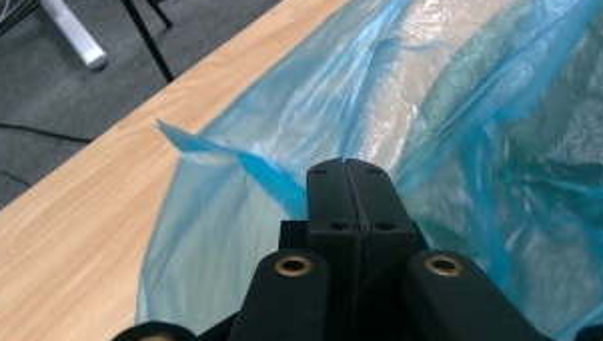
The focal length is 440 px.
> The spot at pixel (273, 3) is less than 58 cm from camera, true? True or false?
false
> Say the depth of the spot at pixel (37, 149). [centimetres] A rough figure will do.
about 131 cm
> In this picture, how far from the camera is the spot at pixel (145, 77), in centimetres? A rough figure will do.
about 138 cm
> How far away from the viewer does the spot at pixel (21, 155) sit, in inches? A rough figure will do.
about 51 in
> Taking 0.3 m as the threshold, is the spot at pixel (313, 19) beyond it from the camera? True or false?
true
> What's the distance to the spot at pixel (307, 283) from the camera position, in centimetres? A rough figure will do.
about 7 cm
